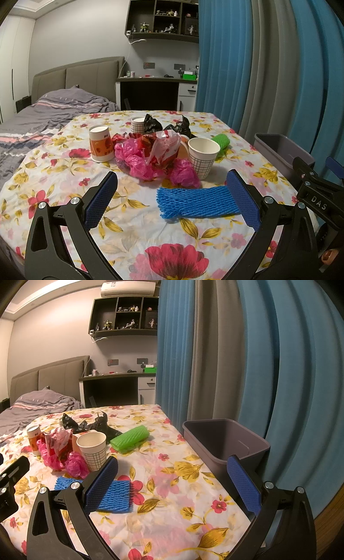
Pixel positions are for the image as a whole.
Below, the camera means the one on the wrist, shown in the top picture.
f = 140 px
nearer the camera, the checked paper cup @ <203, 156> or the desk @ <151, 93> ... checked paper cup
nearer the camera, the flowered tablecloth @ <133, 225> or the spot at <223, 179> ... flowered tablecloth @ <133, 225>
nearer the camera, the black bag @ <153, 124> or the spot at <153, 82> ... black bag @ <153, 124>
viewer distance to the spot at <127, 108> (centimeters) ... 165
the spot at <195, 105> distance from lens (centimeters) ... 151
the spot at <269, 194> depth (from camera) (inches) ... 9
